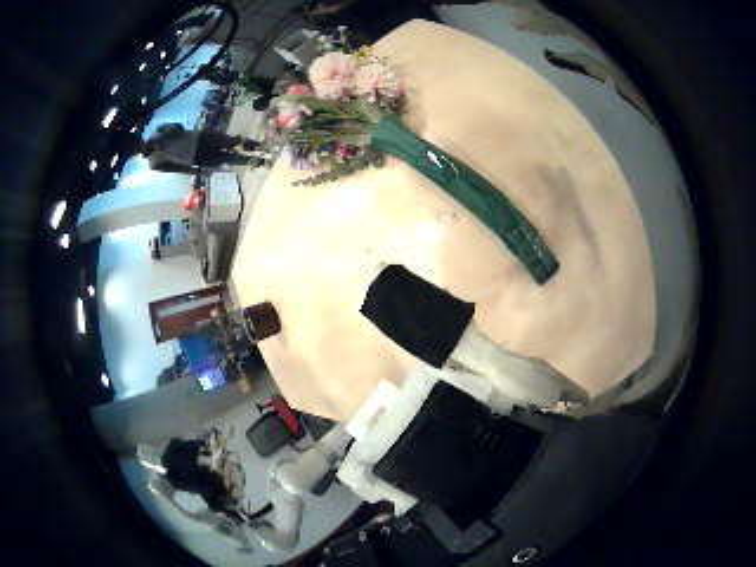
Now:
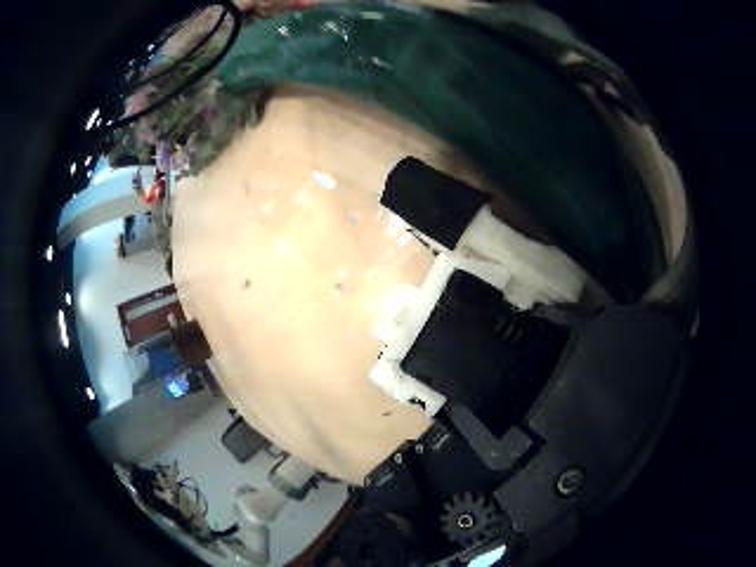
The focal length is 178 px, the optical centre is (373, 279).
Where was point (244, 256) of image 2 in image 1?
[369, 232]
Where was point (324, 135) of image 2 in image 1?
[422, 183]
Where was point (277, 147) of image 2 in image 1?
[397, 182]
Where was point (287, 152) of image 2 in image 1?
[403, 186]
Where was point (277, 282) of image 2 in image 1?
[394, 241]
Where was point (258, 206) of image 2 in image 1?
[385, 207]
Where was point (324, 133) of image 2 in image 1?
[422, 182]
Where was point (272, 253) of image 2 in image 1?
[393, 228]
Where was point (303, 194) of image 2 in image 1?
[413, 204]
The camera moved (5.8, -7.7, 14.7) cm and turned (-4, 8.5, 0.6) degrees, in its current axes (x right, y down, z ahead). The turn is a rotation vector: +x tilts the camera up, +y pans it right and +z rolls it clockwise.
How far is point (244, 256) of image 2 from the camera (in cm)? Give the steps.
Match in image 1: (369, 232)
Lens distortion: too large to triangulate
Estimated depth ≈ 12.6 cm
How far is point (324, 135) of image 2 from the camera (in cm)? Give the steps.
Match in image 1: (422, 183)
Lens distortion: too large to triangulate
Estimated depth ≈ 7.1 cm
